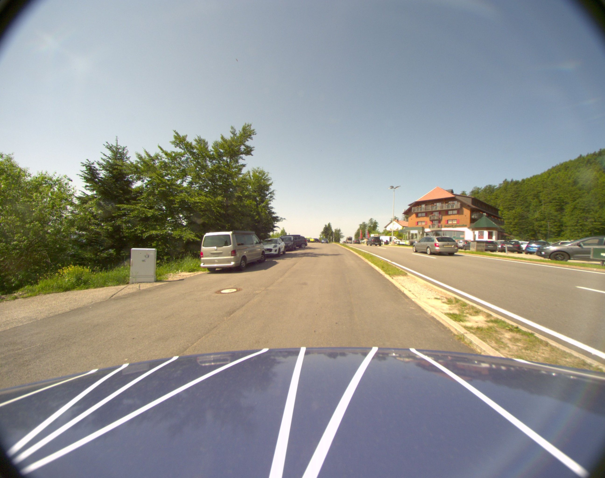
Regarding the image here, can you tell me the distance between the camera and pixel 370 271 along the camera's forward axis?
9.85 meters

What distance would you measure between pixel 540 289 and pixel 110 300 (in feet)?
41.7

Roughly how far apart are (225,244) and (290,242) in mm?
13389

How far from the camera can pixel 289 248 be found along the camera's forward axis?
22566mm

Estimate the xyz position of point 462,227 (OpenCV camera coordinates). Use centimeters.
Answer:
(4769, -425, 6358)

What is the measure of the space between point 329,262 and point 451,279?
6822mm

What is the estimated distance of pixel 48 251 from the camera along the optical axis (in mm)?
10305

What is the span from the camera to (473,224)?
6148cm

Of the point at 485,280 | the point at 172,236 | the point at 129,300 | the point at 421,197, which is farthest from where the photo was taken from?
the point at 421,197

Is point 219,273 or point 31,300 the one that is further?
point 219,273

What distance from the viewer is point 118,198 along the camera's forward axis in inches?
534

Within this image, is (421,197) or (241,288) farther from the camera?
(421,197)

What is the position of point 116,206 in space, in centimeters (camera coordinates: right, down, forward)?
(-1204, -222, 1365)

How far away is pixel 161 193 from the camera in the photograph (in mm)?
14084

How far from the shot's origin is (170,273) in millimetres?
10816

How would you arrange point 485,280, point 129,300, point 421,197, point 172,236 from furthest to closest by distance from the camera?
point 421,197 > point 172,236 > point 485,280 > point 129,300

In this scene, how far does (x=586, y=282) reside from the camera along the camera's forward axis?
7.03 meters

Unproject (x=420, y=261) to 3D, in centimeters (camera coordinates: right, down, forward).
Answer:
(720, 122, 1308)

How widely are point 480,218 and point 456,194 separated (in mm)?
10599

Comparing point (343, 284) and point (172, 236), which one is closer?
point (343, 284)

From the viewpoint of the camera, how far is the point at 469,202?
6300 centimetres

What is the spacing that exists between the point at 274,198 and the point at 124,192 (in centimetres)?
1386

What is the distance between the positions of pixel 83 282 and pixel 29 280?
11.5 ft
